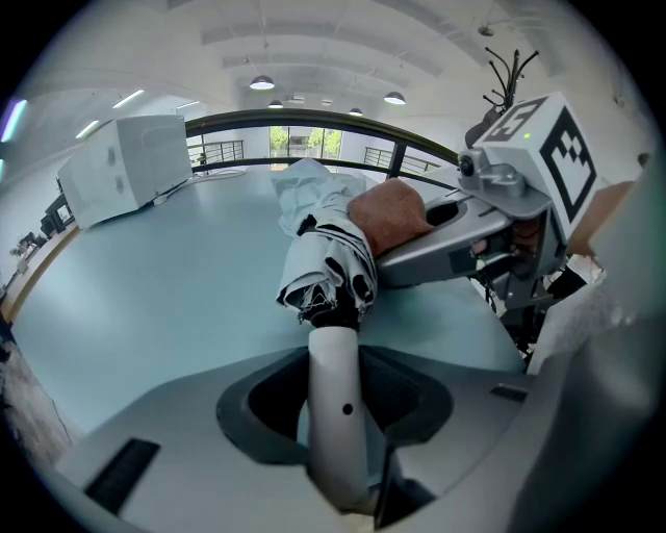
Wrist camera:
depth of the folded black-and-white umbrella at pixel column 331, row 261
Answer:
Along the camera's viewing axis, the folded black-and-white umbrella at pixel column 331, row 261 is 3.9 in out.
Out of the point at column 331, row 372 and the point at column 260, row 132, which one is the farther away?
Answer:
Out of the point at column 331, row 372 and the point at column 260, row 132, the one further from the camera is the point at column 260, row 132.
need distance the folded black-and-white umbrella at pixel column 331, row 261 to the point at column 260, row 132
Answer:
The vector from the folded black-and-white umbrella at pixel column 331, row 261 to the point at column 260, row 132 has a length of 276.5 in.
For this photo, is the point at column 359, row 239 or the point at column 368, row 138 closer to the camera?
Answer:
Comparing the point at column 359, row 239 with the point at column 368, row 138, the nearer to the camera is the point at column 359, row 239.
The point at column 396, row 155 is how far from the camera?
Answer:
The camera sees the point at column 396, row 155 at a depth of 29.1 in.
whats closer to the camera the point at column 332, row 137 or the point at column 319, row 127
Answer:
Between the point at column 332, row 137 and the point at column 319, row 127, the one closer to the camera is the point at column 319, row 127.
